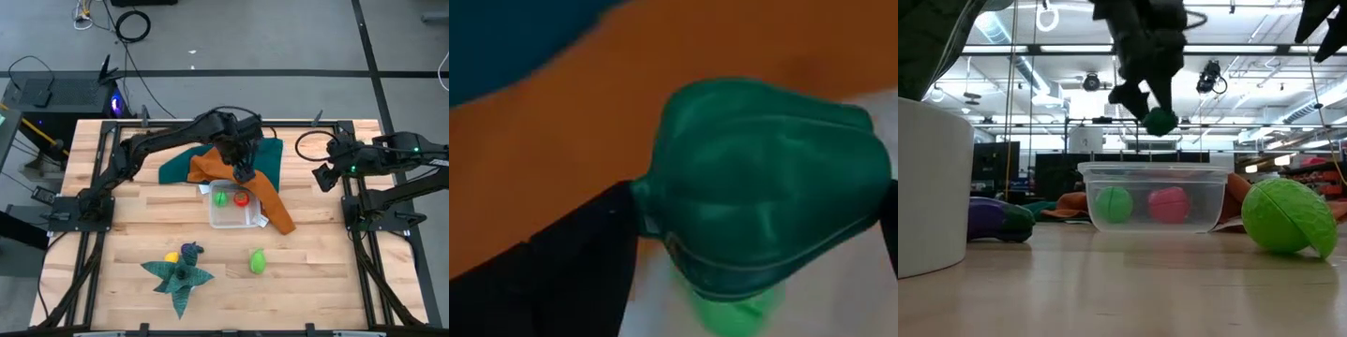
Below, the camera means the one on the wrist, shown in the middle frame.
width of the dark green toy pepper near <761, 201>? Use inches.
Best guess: 1.9 inches.
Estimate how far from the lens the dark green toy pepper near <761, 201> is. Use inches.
Roughly 3.4 inches from the viewpoint.
